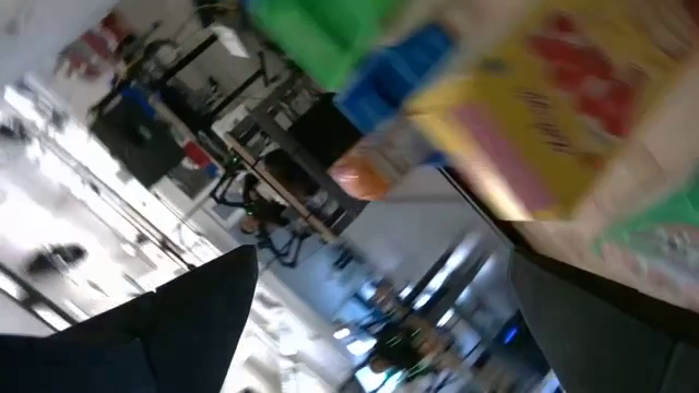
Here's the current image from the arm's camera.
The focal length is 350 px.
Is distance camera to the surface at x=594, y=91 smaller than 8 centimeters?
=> no
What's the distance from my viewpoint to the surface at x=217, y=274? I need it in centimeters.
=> Around 8.4 centimeters.
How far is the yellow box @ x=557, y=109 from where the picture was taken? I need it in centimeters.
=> Its depth is about 13.5 centimeters.
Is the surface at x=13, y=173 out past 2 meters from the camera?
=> yes
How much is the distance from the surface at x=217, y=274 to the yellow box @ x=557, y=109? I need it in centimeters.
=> It comes to 13.3 centimeters.
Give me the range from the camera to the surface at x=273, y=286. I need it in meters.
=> It's roughly 3.854 meters from the lens.
